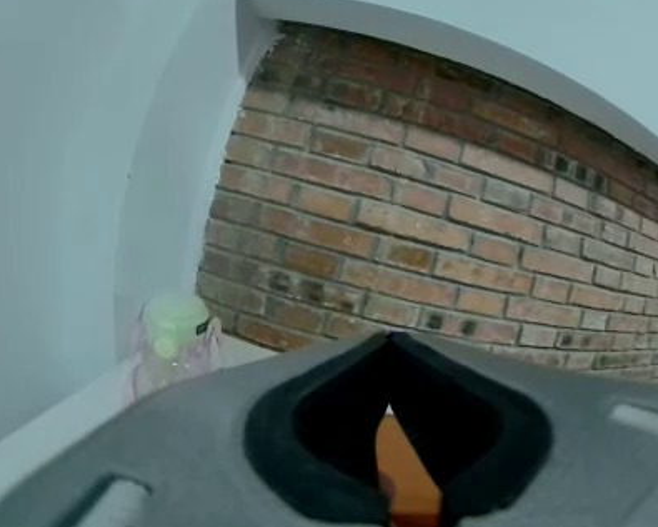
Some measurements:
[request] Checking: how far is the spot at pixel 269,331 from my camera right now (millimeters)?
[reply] 551 millimeters.
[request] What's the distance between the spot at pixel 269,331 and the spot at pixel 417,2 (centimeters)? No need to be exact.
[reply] 68 centimeters.
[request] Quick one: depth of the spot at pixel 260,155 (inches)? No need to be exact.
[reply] 19 inches.
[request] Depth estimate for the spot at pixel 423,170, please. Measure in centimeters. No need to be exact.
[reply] 44 centimeters.
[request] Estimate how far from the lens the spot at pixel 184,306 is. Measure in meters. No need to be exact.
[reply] 0.28 meters.
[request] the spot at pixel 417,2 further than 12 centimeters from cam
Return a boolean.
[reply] True
